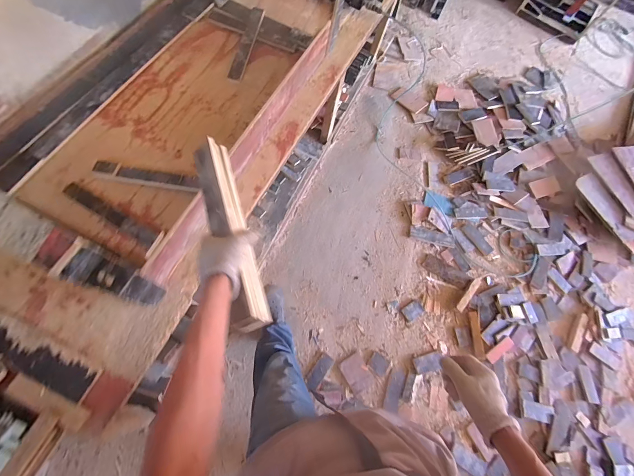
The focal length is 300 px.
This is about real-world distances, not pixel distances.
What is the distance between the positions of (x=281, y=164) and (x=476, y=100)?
6.131ft

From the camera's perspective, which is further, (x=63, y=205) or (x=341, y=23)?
(x=341, y=23)

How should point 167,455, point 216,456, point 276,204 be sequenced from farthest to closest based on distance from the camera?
1. point 276,204
2. point 216,456
3. point 167,455

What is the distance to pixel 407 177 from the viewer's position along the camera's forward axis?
1.880 meters

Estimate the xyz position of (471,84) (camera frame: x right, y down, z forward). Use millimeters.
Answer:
(1163, -1161, 2284)

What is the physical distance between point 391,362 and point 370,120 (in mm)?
1467

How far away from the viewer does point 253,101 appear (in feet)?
3.575

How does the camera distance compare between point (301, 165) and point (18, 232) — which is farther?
point (301, 165)

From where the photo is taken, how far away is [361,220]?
1.733 meters

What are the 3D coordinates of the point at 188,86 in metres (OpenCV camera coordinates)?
(-0.470, -0.554, 1.079)

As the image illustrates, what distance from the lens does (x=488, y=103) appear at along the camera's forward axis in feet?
7.180

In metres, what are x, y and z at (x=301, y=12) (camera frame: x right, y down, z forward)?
(-0.069, -1.011, 1.324)

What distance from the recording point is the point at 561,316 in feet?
5.635

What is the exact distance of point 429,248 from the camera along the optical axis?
5.699 feet

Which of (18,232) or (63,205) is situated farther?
(63,205)

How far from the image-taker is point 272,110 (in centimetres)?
96.4

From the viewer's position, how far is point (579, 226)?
1964 millimetres

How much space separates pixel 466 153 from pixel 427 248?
2.239ft

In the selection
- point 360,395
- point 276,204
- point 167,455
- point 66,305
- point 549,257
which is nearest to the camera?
point 167,455

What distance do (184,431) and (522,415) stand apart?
66.61 inches

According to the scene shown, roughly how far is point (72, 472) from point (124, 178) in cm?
115.7

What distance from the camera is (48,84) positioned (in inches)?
38.85

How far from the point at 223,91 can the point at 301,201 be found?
0.750 meters
